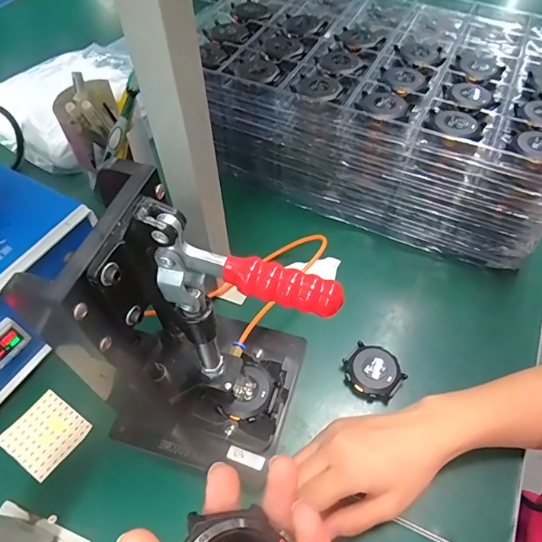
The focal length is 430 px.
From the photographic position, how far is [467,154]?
15.33 inches

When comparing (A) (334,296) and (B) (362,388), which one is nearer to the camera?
(A) (334,296)

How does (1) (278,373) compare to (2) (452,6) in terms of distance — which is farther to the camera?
(2) (452,6)

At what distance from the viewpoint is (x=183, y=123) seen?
28.9cm

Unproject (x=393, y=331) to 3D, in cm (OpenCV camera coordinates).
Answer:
(12.5, 6.2, 42.2)

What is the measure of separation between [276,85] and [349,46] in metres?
0.11

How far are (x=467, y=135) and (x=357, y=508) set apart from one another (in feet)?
1.10

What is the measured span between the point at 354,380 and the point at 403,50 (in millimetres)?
372

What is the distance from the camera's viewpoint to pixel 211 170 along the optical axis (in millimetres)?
340

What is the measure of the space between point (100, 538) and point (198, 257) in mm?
255

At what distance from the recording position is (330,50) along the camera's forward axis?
1.616 feet

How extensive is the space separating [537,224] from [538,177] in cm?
5.5

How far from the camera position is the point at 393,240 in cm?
49.7

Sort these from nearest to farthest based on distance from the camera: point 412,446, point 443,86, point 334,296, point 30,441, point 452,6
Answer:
point 334,296 < point 412,446 < point 30,441 < point 443,86 < point 452,6

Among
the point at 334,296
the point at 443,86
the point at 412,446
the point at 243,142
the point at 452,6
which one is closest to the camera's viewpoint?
the point at 334,296

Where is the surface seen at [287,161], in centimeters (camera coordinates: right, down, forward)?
(2.0, -12.5, 49.6)

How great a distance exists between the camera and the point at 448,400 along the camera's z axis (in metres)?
0.34

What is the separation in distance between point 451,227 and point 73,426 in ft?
1.37

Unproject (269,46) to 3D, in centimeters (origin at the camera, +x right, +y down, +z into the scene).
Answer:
(-0.1, -25.4, 49.4)

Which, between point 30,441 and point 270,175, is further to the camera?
point 270,175

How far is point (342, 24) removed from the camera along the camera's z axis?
1.734 feet

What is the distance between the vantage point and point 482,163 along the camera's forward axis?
387 mm

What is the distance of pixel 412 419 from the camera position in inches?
12.80
